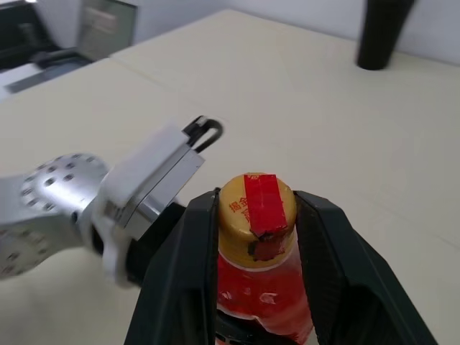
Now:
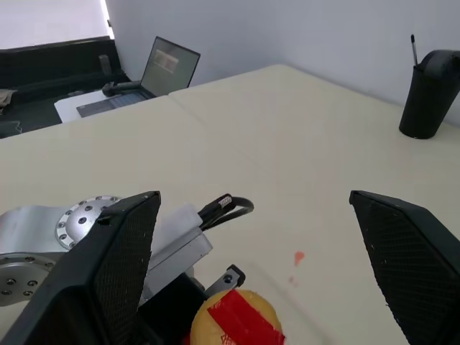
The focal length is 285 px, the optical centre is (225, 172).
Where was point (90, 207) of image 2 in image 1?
[53, 168]
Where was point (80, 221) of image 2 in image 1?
[47, 183]
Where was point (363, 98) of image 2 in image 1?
[315, 37]
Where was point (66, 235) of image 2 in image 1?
[36, 200]
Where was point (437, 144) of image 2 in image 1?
[392, 73]
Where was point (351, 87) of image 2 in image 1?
[302, 27]
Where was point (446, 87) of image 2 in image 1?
[395, 13]
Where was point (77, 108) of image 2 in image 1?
[5, 86]
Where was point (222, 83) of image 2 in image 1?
[169, 36]
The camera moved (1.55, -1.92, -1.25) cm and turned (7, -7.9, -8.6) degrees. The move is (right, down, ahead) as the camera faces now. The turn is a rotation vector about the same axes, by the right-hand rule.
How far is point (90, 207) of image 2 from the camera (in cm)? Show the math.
Same point in image 1: (53, 168)
Lens distortion: small
With the camera's turn undone = (53, 168) rotated by (-7, 7.9, 8.6) degrees = (102, 181)
Shift in y = 181 - 207 = -26 px
Pixels from centre = 181 - 172 = 9 px
Depth = (focal length × move down - pixels from centre × move ahead) / shift = (285 × (-1.92) - 9 × (-1.25)) / (-26) = (-547.2 - (-11.25)) / (-26) = -535.95 / (-26) = 20.6 cm
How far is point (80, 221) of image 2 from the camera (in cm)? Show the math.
Same point in image 1: (47, 183)
Lens distortion: small
With the camera's turn undone = (47, 183) rotated by (-7, 7.9, 8.6) degrees = (94, 194)
Shift in y = 194 - 221 = -27 px
Pixels from centre = 194 - 172 = 22 px
Depth = (focal length × move down - pixels from centre × move ahead) / shift = (285 × (-1.92) - 22 × (-1.25)) / (-27) = (-547.2 - (-27.5)) / (-27) = -519.7 / (-27) = 19.2 cm
